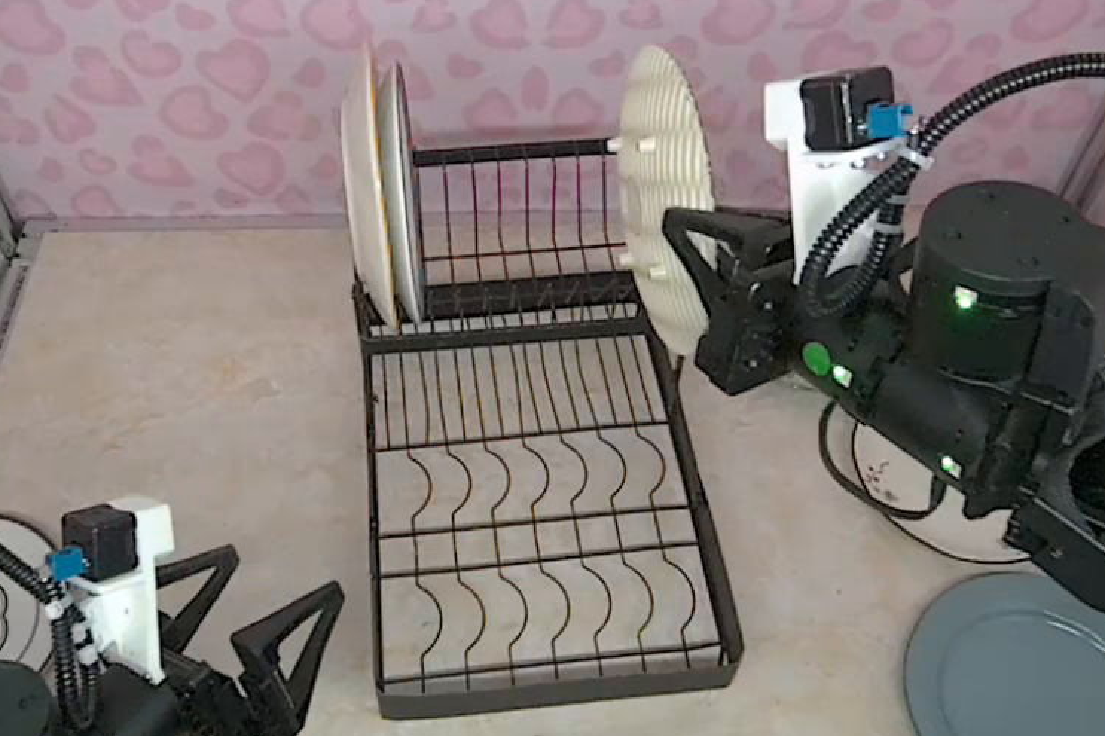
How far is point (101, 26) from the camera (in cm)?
107.6
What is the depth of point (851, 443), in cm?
102.7
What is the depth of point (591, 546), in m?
0.956
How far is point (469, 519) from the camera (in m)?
0.972
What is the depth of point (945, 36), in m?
1.096
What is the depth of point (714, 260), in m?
0.570
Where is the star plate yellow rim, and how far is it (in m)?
(362, 131), 0.725 m
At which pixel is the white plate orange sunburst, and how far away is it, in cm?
(409, 250), 92.4 cm
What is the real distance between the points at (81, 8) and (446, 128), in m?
0.376
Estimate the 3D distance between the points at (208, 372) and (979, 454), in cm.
81.0
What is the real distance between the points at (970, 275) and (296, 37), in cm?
82.7
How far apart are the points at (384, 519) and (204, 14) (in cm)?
51.0
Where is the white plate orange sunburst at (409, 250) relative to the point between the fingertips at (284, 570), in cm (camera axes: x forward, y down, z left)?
26.0, -20.6, -5.9
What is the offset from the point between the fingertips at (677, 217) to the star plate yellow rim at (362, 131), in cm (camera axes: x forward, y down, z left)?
14.2, -6.9, 18.0
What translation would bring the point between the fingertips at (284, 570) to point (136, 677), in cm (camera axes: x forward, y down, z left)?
-8.6, 3.6, 6.2
